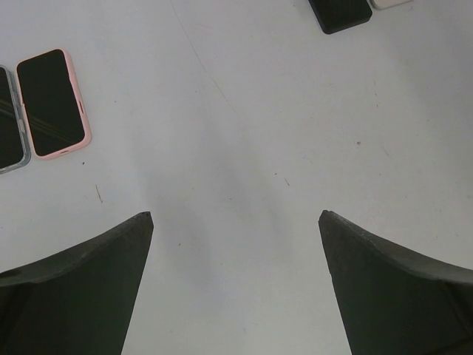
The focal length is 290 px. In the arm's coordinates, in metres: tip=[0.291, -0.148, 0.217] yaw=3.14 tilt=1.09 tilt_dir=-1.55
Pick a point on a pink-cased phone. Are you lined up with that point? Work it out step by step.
Pink-cased phone: at (81, 107)
Going straight down, the gripper lands at: (246, 230)
Error right in the image ≈ -0.220 m
Error up in the image ≈ 0.165 m
Image right, in the arm's axes = (cos(yaw), sin(yaw)) = (cos(3.14), sin(3.14)) = (-1.000, 0.002)
Image up, in the arm's axes = (-sin(yaw), cos(yaw)) = (-0.002, -1.000)
Move = error right * image right + error up * image up = -0.220 * (-1.000, 0.002) + 0.165 * (-0.002, -1.000) = (0.220, -0.165) m
Goal = tip + move = (0.291, -0.148) + (0.220, -0.165) = (0.511, -0.313) m
Length of the move = sqrt(0.220^2 + (-0.165)^2) = 0.275 m
Lined up (within 0.02 m)? 0.275 >= 0.02, so no
